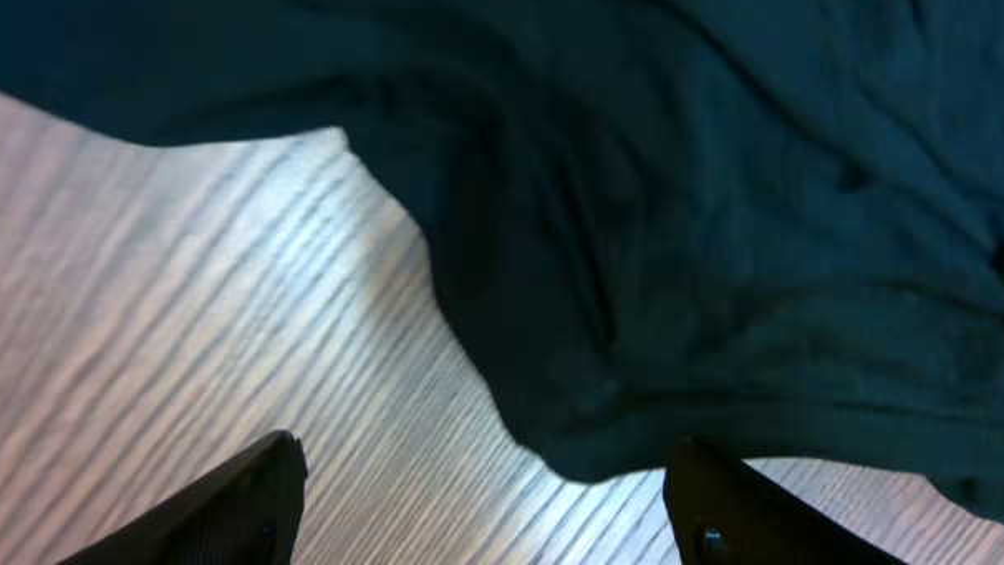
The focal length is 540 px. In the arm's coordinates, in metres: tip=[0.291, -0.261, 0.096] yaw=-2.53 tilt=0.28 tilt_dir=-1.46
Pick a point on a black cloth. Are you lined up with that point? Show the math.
Black cloth: pixel (693, 151)
Going straight down, the gripper lands at: (450, 322)
Offset right in the image ≈ 0.078 m
Offset up in the image ≈ 0.056 m
Image right, in the arm's axes = (cos(yaw), sin(yaw)) = (cos(-2.53), sin(-2.53)) = (-0.819, -0.574)
Image up, in the arm's axes = (-sin(yaw), cos(yaw)) = (0.574, -0.819)
Move = offset right · image right + offset up · image up = 0.078 · (-0.819, -0.574) + 0.056 · (0.574, -0.819) = (-0.032, -0.091) m
New position = tip + move = (0.291, -0.261) + (-0.032, -0.091) = (0.259, -0.352) m
Length of the move = √((-0.032)² + (-0.091)²) = 0.096 m
Lined up (within 0.02 m)? 0.096 ≥ 0.02, so no
